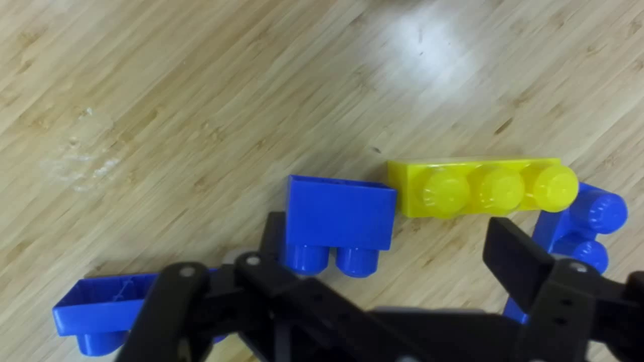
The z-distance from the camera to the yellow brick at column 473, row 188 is 0.204m.
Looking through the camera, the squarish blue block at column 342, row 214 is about 0.216m away.
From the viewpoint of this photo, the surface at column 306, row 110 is 0.235m away.
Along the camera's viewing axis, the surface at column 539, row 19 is 0.249m out.
